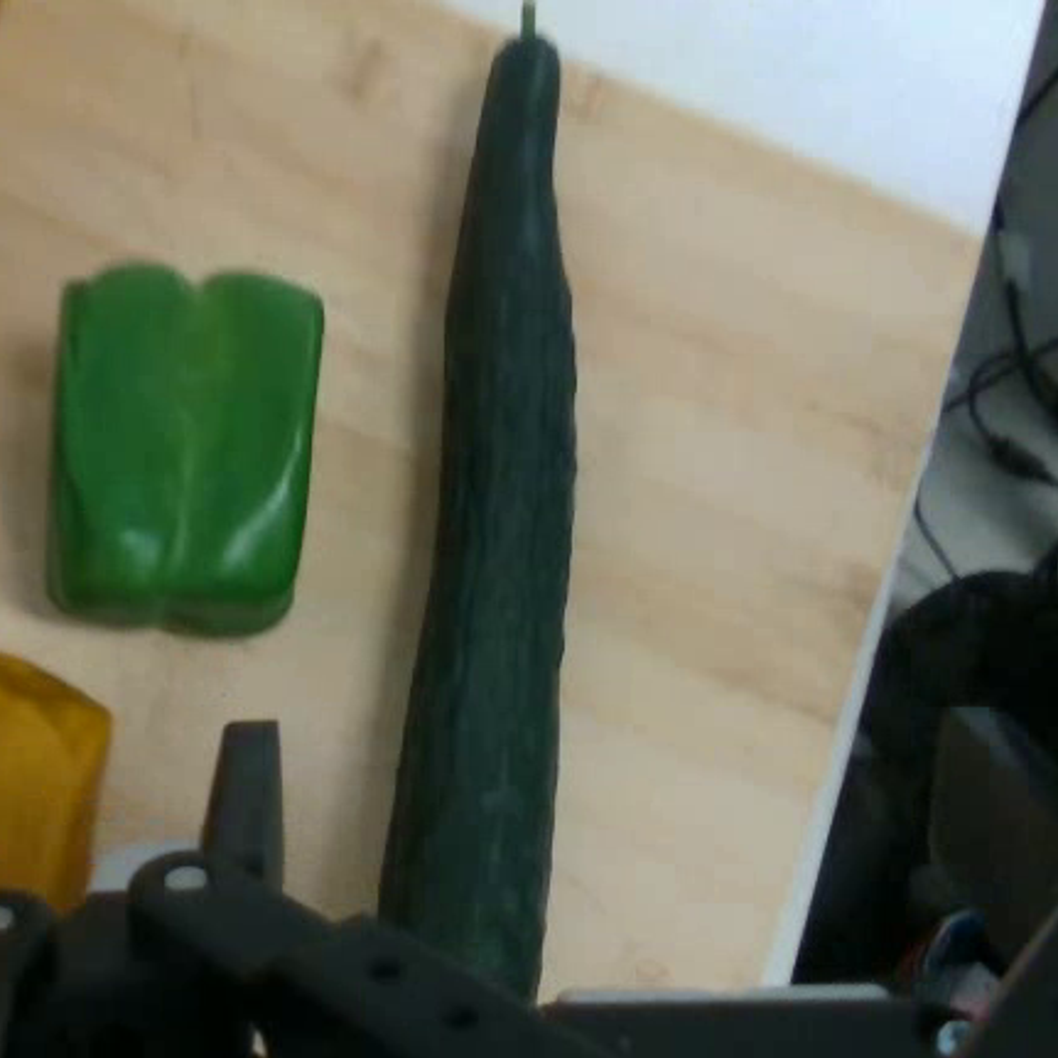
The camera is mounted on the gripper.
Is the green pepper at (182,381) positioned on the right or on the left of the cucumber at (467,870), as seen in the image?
left

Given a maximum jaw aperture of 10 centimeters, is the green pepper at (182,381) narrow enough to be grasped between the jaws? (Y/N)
Y

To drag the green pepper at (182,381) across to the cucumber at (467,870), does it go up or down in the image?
down

